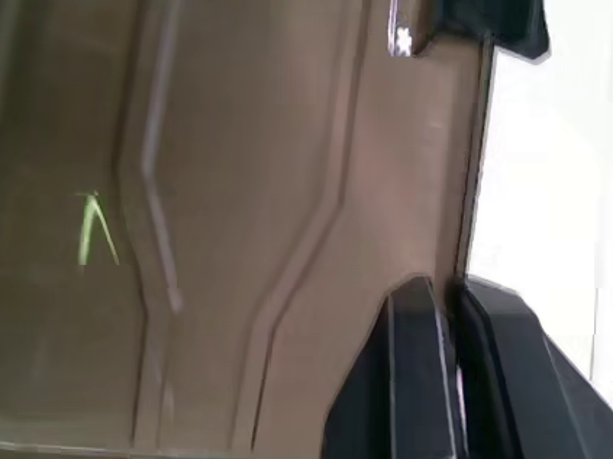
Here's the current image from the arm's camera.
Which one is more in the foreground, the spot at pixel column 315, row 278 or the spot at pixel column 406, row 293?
the spot at pixel column 406, row 293
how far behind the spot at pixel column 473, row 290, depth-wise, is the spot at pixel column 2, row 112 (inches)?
0.8 inches
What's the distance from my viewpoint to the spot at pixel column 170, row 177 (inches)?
4.2 inches
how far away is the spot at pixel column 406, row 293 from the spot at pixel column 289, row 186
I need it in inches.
1.5 inches
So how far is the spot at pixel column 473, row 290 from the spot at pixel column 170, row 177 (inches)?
2.3 inches
